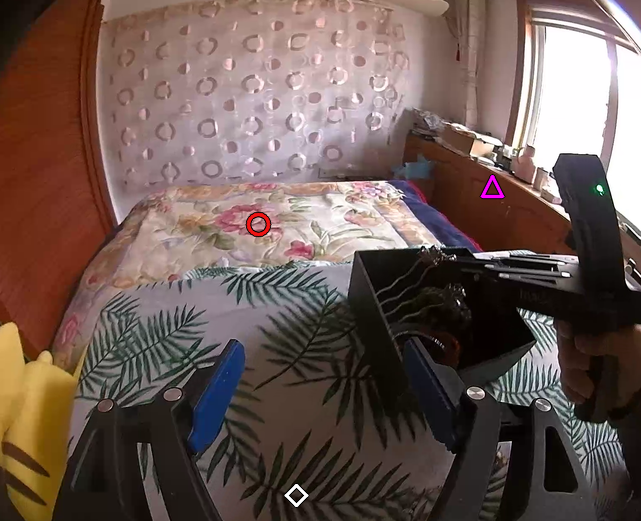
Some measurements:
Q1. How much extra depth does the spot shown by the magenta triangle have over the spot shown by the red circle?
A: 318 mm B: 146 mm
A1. A

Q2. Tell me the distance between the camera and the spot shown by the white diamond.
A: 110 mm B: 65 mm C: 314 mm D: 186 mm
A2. A

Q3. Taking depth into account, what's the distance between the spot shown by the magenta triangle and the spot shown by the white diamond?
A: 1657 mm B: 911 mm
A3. A

